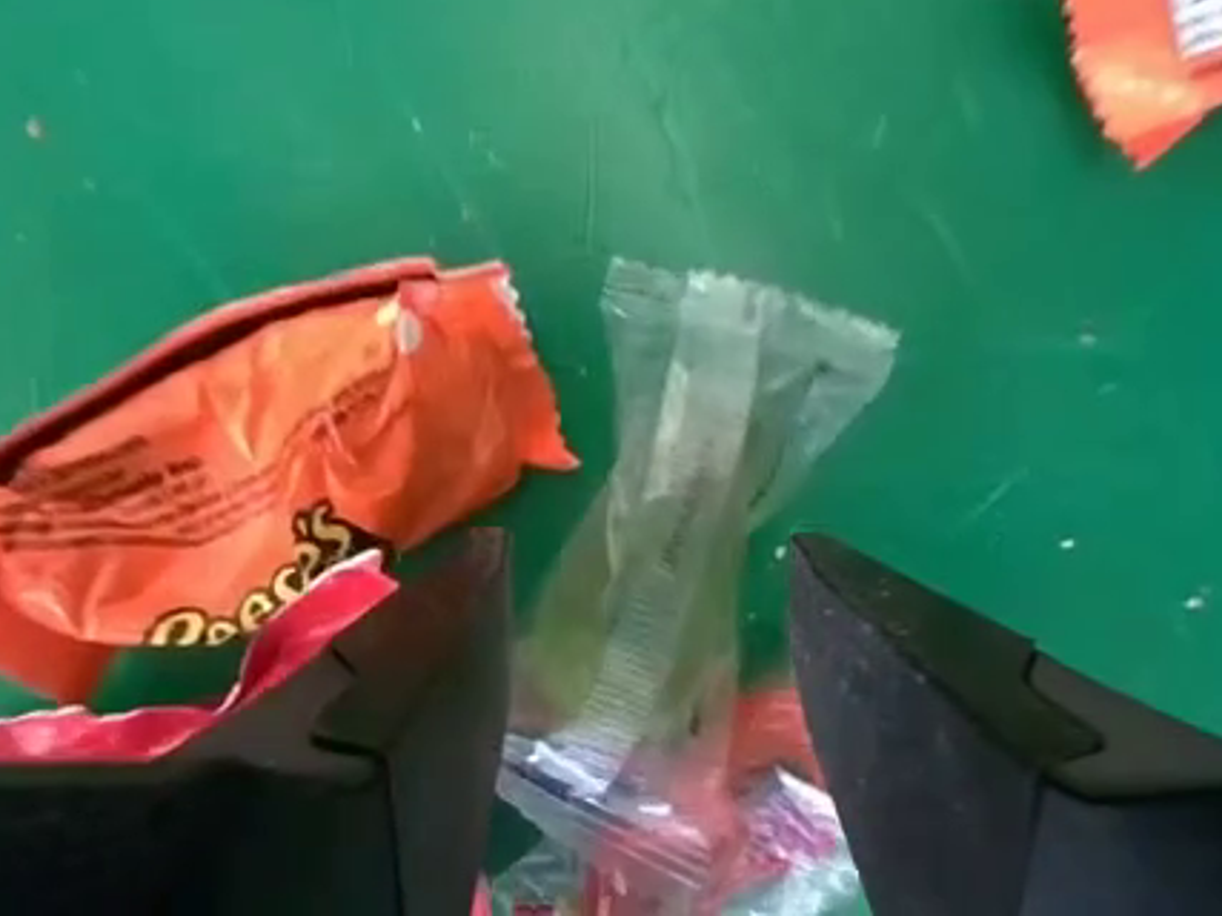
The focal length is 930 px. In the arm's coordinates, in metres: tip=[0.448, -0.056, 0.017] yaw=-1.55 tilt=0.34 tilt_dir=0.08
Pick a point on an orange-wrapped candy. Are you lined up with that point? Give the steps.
Orange-wrapped candy: pixel (336, 416)
Where the gripper would land: (647, 550)
Gap right in the image ≈ -0.037 m
Gap up in the image ≈ 0.018 m
Image right, in the arm's axes = (cos(yaw), sin(yaw)) = (cos(-1.55), sin(-1.55)) = (0.021, -1.000)
Image up, in the arm's axes = (-sin(yaw), cos(yaw)) = (1.000, 0.021)
Move = gap right · image right + gap up · image up = -0.037 · (0.021, -1.000) + 0.018 · (1.000, 0.021) = (0.017, 0.037) m
New position = tip + move = (0.448, -0.056) + (0.017, 0.037) = (0.465, -0.019) m
Distance to move = √(0.017² + 0.037²) = 0.041 m
Lined up (within 0.02 m)? 0.041 ≥ 0.02, so no
